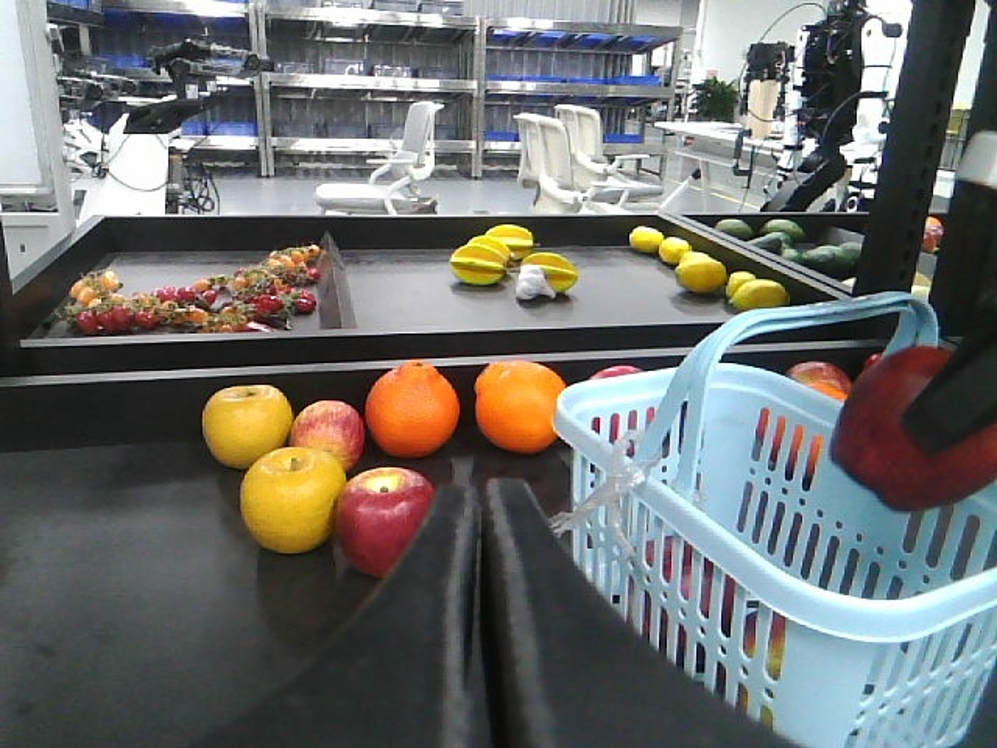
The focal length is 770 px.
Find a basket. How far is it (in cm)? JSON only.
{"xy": [835, 614], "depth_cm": 34.2}
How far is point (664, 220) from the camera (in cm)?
165.8
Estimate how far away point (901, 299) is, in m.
0.46
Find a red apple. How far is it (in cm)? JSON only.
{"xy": [382, 510], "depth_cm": 56.2}
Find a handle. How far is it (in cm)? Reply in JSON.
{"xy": [919, 323], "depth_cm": 46.7}
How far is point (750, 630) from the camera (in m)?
0.42
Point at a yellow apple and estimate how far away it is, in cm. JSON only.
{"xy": [246, 419], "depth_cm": 70.6}
